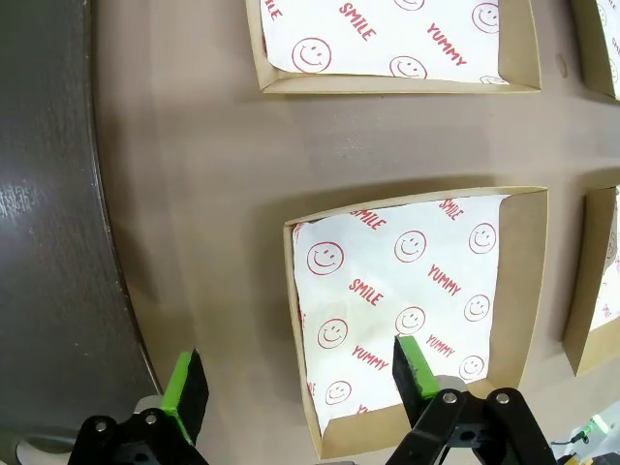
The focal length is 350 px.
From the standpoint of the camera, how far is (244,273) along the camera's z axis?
0.175m

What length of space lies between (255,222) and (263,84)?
0.214ft

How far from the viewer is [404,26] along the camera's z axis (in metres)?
0.142

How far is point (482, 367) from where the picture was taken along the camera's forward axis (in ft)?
0.676

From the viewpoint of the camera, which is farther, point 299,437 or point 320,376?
point 299,437

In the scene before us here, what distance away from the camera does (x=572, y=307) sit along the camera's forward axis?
20.8cm

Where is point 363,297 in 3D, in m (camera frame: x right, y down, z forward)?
(0.032, 0.031, 0.184)

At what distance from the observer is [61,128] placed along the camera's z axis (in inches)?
5.38

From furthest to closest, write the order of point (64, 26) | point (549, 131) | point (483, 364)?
point (483, 364), point (549, 131), point (64, 26)

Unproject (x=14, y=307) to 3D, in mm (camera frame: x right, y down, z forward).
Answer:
(-176, 41, 158)

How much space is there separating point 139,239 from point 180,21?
10.9 centimetres

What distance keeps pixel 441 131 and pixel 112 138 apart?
165mm

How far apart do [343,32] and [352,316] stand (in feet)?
0.473

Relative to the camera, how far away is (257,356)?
0.190 meters

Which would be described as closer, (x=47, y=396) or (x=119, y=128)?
(x=119, y=128)

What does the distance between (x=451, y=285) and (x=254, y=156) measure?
12.9cm

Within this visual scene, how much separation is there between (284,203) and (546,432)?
352 mm

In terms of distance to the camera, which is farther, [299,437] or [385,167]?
[299,437]

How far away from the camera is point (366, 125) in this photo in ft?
0.529

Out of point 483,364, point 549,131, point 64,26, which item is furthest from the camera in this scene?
point 483,364

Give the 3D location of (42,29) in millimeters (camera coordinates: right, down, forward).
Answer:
(-135, -108, 120)

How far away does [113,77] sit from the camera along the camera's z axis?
0.460ft

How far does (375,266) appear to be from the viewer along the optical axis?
0.585ft
